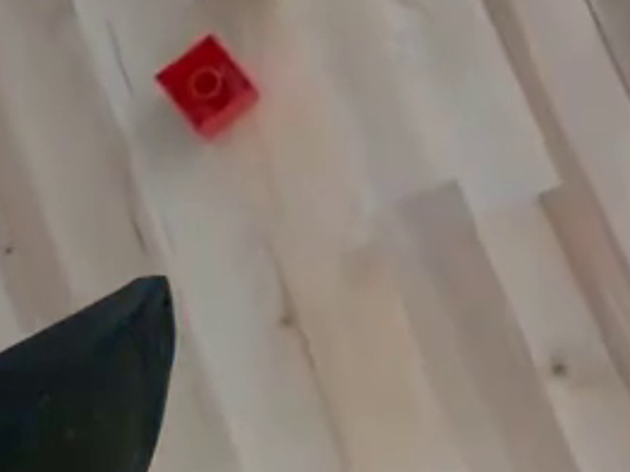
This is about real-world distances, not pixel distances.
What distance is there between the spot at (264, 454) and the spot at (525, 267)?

13.9cm

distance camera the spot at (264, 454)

Estimated at 34.5cm.

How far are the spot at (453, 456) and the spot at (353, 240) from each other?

About 10.2cm apart.

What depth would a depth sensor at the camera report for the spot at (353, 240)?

I'd say 34.8cm.

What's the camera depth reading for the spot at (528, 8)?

The camera is 34.7cm from the spot at (528, 8).

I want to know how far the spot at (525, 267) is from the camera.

Approximately 34.0cm.

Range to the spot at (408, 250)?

It's roughly 34.5cm from the lens.

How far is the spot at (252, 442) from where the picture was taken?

34.6cm.

